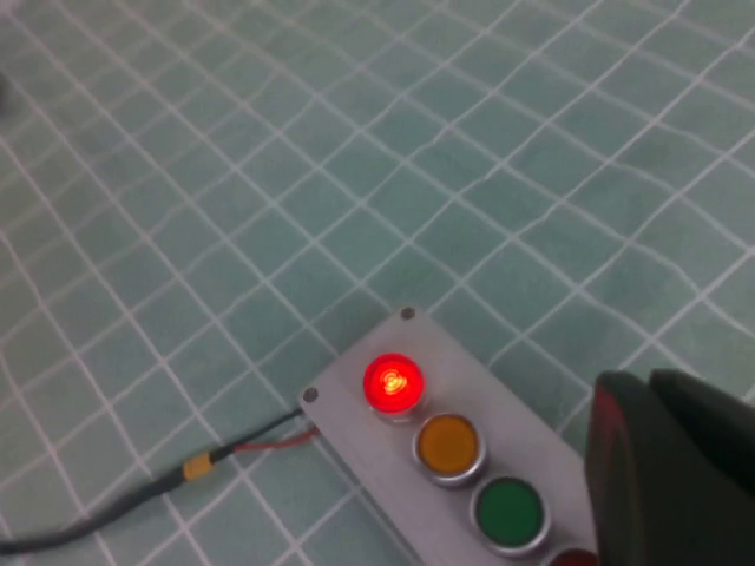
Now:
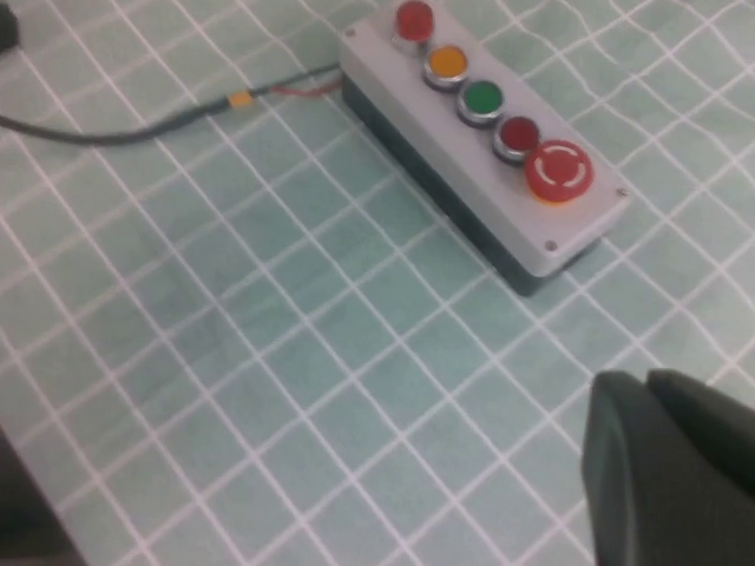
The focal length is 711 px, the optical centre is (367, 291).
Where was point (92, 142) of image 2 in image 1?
[20, 549]
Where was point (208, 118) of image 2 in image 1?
[162, 496]
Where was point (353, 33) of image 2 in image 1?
[315, 395]
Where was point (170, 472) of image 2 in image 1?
out of view
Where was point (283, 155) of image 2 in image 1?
[257, 547]
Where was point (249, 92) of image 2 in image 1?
[211, 454]
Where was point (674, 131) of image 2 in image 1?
out of view
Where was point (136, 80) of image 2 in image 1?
[81, 448]
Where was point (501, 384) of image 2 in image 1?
out of view
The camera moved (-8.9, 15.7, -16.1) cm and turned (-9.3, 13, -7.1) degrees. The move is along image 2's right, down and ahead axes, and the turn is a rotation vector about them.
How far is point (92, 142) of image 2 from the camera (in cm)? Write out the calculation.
Match in image 1: (20, 549)
Lens distortion: small
Without the rotation = (20, 549) rotated by (9.3, -13, 7.1) degrees = (-214, 394)
Disparity in x = -214 − 92 = -306 px
Pixels from centre = -214 − 367 = -581 px
Depth = (focal length × move right − pixels from centre × move ahead) / disparity = (711 × (-8.9) − (-581) × (-16.1)) / (-306) = (-6327.9 − 9354.1) / (-306) = -15682 / (-306) = 51.2 cm
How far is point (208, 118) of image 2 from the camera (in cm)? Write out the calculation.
Match in image 1: (162, 496)
Lens distortion: small
Without the rotation = (162, 496) rotated by (9.3, -13, 7.1) degrees = (-38, 351)
Disparity in x = -38 − 208 = -246 px
Pixels from centre = -38 − 367 = -405 px
Depth = (focal length × move right − pixels from centre × move ahead) / disparity = (711 × (-8.9) − (-405) × (-16.1)) / (-246) = (-6327.9 − 6520.5) / (-246) = -12848.4 / (-246) = 52.2 cm
